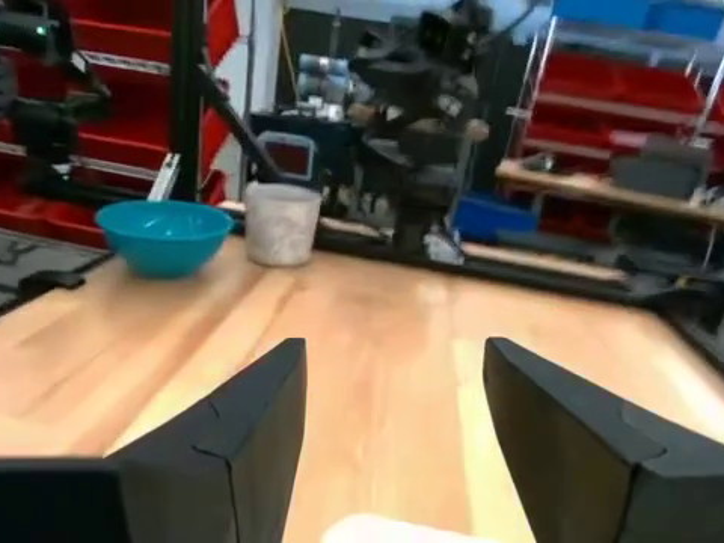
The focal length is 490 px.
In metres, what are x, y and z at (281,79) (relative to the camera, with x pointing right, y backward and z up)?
(-0.668, -3.992, 1.587)

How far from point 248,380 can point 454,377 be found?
0.40m

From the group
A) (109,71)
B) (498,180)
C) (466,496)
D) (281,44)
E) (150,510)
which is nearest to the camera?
(150,510)

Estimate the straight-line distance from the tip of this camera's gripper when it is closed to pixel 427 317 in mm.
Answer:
474

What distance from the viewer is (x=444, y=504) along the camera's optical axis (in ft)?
1.01

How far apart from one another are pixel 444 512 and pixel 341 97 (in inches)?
100.83

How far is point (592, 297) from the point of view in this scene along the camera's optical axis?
2.366ft

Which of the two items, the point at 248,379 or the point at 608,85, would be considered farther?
the point at 608,85

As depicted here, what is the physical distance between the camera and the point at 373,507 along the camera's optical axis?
11.75 inches

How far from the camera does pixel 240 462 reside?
6.3 cm

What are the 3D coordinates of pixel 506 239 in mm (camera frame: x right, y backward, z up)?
(677, -2320, 153)

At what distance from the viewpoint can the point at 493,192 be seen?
3.23 metres

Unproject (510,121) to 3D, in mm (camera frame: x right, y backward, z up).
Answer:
(1089, -3615, 1104)

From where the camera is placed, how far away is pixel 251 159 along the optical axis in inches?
27.90

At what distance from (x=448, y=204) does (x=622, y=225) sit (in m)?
2.96

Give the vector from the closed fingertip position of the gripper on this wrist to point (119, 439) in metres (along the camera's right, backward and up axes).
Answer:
(-0.167, -0.206, -0.093)

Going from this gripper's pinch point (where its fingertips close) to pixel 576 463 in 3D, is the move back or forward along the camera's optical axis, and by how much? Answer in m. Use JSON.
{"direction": "back", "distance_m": 0.038}

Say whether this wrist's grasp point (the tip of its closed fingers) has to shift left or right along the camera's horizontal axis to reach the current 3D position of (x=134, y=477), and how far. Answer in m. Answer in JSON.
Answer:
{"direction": "left", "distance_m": 0.024}

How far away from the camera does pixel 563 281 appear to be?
2.419ft

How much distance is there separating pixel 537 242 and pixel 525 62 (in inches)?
68.97

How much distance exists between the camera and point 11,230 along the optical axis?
1.78 m

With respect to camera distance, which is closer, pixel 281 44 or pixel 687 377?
pixel 687 377

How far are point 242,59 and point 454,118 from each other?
1572mm

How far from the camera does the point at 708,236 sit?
2.90 m

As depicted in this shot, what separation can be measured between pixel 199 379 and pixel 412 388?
7.13 inches

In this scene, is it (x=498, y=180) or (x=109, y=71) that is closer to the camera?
(x=109, y=71)

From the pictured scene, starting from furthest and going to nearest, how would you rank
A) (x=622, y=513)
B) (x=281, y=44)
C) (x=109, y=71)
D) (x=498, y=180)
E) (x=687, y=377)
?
(x=281, y=44)
(x=498, y=180)
(x=109, y=71)
(x=687, y=377)
(x=622, y=513)
